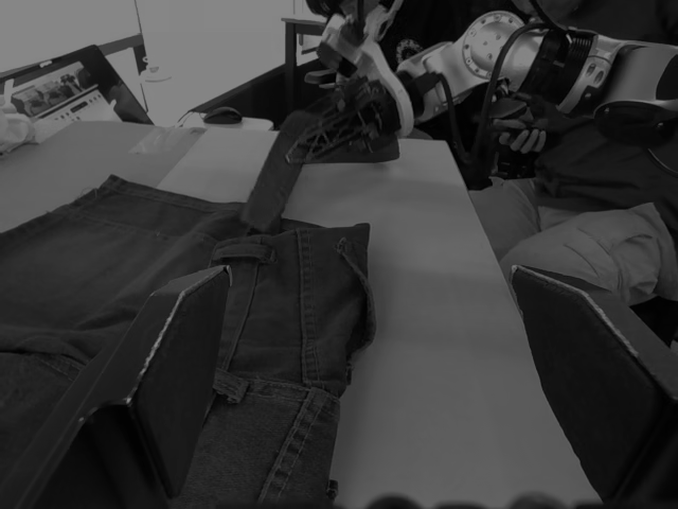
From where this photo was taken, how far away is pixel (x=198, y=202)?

477 millimeters.

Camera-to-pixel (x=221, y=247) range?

368 millimeters.

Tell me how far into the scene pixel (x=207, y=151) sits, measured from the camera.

606 millimeters.

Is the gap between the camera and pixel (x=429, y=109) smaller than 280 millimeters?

No.

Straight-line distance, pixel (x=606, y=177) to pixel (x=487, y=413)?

811 millimeters.

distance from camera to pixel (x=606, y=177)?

868 millimeters.

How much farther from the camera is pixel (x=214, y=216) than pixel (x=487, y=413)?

175 millimeters.

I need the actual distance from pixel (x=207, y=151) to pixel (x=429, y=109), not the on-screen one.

338 millimeters.

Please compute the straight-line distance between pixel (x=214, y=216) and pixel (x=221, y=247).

79 millimeters.

